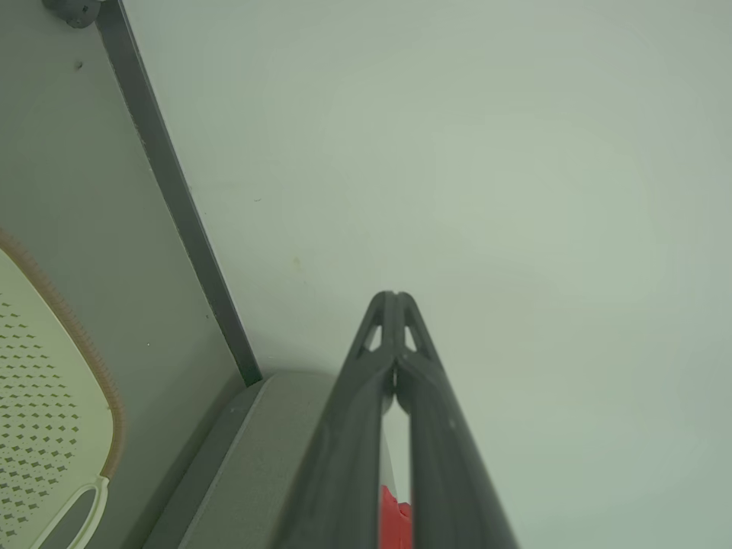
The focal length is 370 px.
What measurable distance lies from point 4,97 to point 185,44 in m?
0.227

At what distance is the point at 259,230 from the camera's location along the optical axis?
2.163 ft

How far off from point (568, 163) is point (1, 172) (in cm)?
72.2

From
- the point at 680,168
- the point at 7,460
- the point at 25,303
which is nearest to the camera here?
the point at 25,303

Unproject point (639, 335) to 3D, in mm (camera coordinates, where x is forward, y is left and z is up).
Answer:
(572, -449, -99)

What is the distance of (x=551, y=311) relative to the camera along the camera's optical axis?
590 mm

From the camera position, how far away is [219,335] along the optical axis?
77.9 cm

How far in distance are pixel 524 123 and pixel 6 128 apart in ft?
2.135

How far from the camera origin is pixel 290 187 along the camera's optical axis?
0.616 m

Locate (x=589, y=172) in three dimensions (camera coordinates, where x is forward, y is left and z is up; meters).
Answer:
(0.510, -0.317, 0.146)

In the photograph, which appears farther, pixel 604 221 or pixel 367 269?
pixel 367 269

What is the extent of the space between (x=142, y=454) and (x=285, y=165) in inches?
20.96

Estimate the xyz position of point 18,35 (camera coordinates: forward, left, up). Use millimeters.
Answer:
(464, 430, 296)

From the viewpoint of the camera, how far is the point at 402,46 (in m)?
0.474

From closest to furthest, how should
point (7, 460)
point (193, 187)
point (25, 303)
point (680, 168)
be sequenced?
1. point (25, 303)
2. point (7, 460)
3. point (680, 168)
4. point (193, 187)

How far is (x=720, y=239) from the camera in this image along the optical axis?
1.608 feet

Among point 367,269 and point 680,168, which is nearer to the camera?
point 680,168

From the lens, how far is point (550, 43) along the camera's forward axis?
46.3 cm

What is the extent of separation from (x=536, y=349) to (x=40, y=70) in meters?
0.831

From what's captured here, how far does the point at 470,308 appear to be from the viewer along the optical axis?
0.647 meters

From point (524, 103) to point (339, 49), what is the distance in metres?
0.253

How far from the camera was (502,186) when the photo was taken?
543 mm
